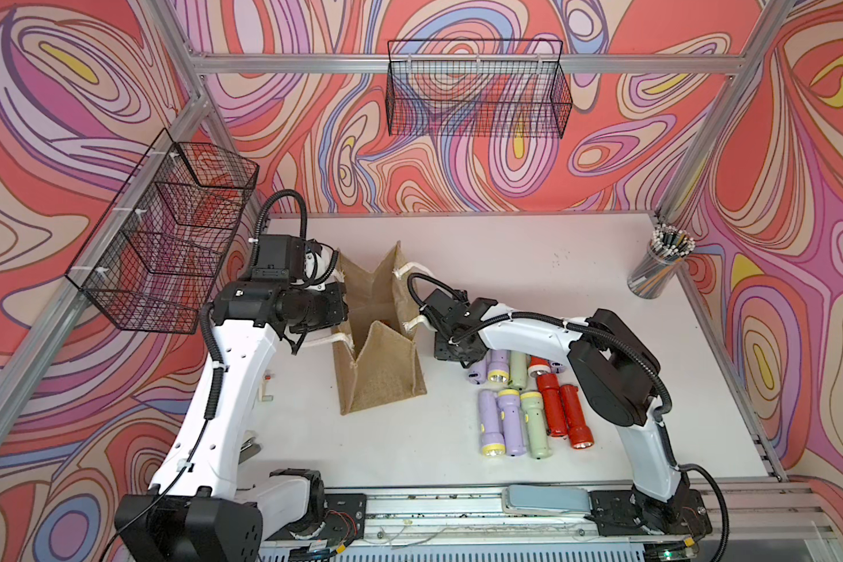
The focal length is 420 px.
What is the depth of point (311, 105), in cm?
100.4
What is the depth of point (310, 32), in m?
0.879
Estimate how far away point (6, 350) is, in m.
0.543
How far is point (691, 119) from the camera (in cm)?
103.3
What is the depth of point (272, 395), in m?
0.894
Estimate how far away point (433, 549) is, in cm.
72.3
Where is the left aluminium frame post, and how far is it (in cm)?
(207, 92), 94.6 cm
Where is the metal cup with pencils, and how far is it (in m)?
(668, 247), 0.920 m
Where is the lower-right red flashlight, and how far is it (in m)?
(580, 434), 0.817 m
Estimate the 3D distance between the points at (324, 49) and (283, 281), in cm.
59.1
